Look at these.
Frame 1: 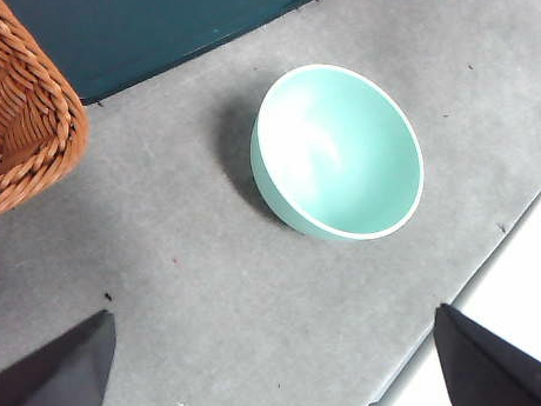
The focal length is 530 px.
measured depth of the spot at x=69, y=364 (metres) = 0.100
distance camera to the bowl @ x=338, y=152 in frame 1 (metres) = 0.403
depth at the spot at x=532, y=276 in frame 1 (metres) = 0.439
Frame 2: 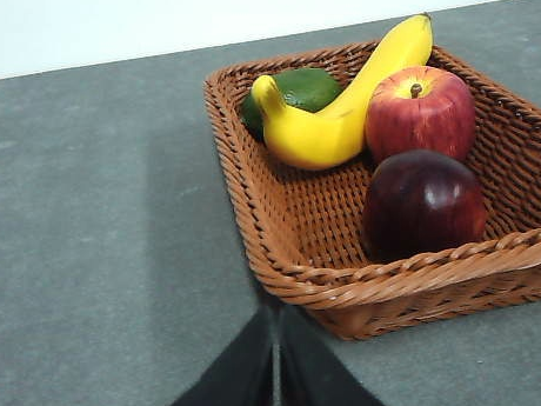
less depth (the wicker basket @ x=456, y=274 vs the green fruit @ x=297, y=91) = wicker basket
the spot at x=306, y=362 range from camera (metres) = 0.094
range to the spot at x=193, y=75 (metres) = 0.625
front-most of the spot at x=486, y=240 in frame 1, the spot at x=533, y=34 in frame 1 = spot at x=486, y=240 in frame 1
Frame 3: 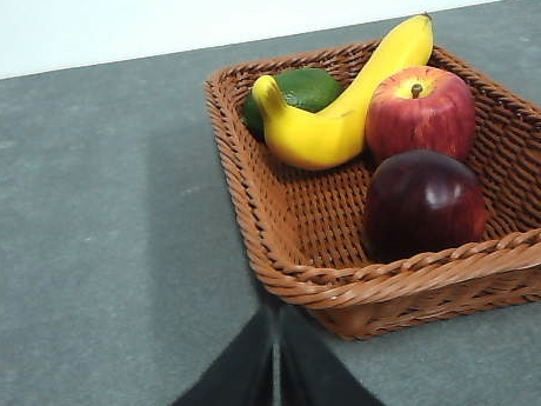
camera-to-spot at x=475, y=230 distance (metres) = 0.267
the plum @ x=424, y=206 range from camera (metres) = 0.260
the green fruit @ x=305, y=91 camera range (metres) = 0.404
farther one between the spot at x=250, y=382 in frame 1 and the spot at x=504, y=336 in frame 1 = spot at x=504, y=336 in frame 1
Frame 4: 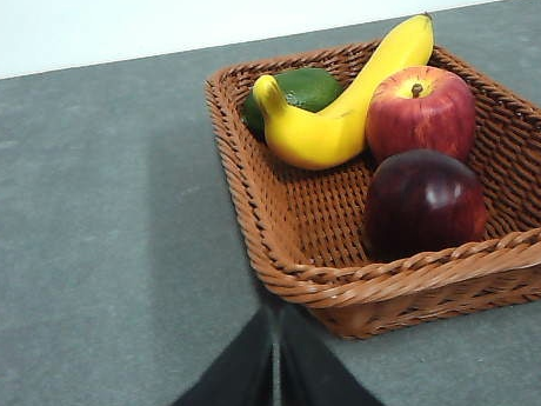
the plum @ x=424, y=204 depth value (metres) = 0.260
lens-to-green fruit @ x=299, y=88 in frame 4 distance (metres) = 0.406
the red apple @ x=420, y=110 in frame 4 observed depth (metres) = 0.322
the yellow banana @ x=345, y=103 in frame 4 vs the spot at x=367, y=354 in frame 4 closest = spot at x=367, y=354 in frame 4
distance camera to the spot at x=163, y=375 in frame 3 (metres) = 0.264
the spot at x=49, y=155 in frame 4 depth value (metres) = 0.485
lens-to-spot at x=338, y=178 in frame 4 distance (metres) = 0.383
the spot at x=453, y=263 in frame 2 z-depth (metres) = 0.218
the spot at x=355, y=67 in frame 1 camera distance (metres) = 0.443
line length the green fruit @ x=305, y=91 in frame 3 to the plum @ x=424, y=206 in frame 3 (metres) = 0.176
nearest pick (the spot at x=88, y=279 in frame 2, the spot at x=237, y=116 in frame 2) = spot at x=88, y=279 in frame 2
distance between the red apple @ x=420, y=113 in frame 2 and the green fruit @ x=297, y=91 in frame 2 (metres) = 0.113
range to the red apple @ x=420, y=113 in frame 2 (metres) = 0.321
